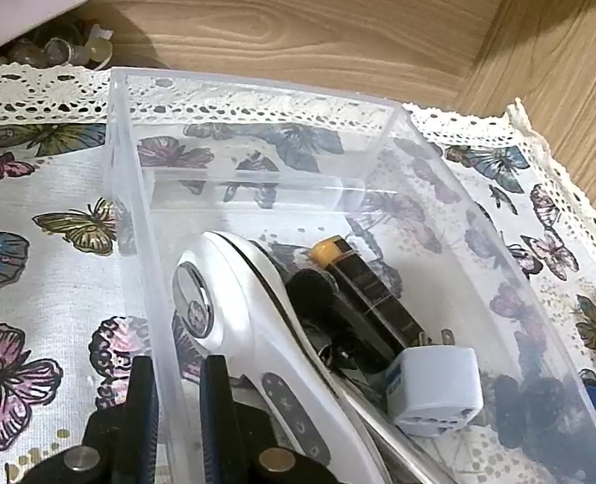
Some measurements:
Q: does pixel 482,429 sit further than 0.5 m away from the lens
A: no
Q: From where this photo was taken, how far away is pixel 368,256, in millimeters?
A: 270 mm
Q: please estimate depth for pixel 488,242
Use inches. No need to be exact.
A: 8 in
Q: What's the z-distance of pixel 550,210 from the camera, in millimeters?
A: 415 mm
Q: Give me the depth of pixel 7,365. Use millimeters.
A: 144 mm
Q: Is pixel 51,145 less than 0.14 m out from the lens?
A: no
